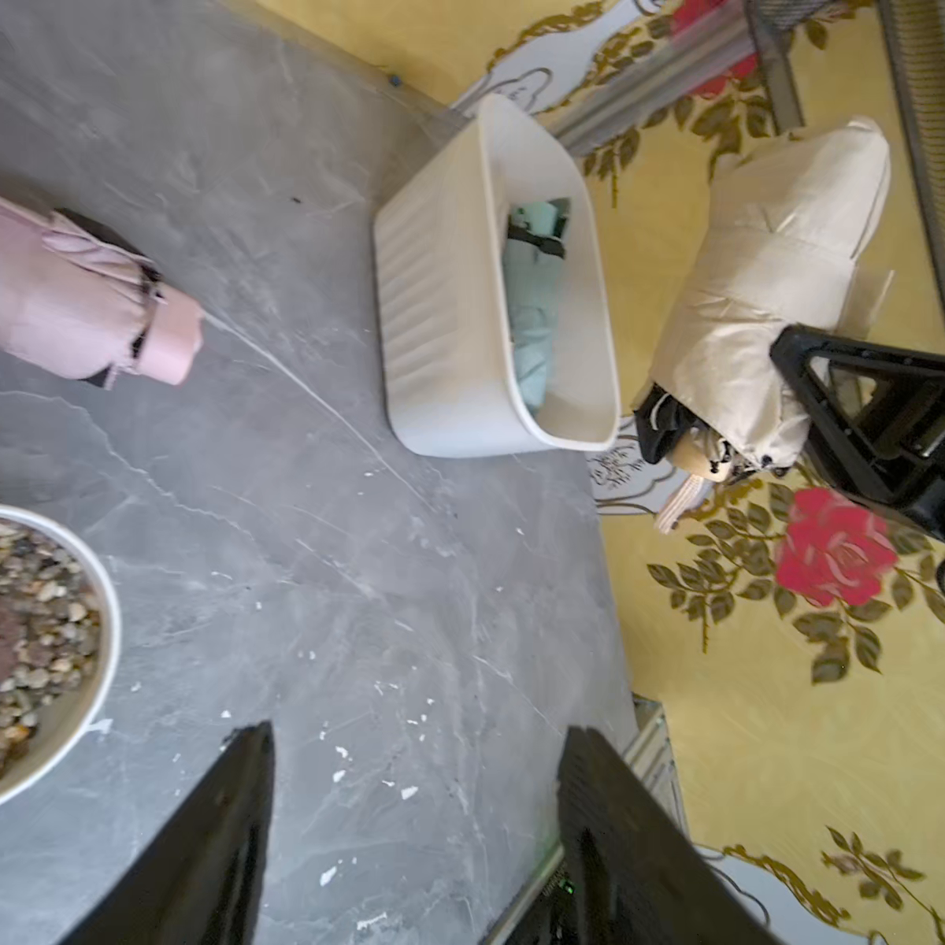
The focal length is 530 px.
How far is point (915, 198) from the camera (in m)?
0.474
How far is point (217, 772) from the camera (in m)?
0.081
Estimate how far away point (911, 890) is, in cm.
57.7
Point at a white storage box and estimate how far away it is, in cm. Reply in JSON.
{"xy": [457, 411], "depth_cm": 37.1}
